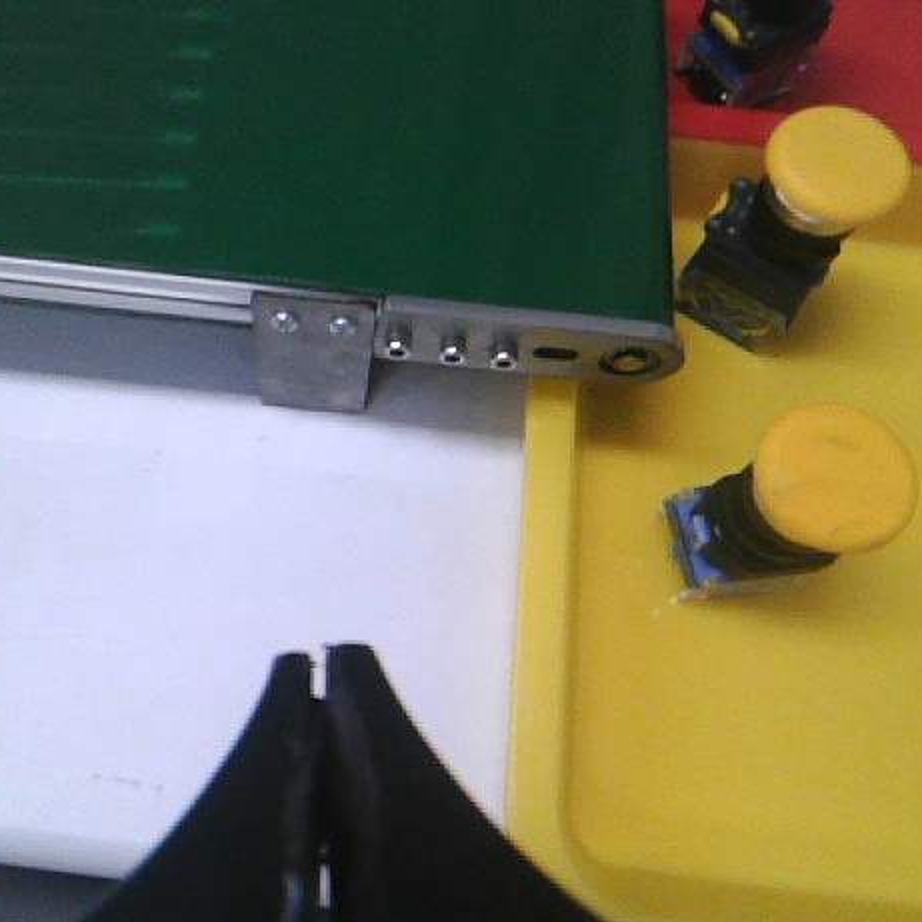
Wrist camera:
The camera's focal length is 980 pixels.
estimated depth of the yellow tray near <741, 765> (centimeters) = 28.4
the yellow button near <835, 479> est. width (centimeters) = 3.7
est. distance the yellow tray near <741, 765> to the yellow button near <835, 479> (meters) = 0.095
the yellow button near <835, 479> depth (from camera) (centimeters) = 23.8
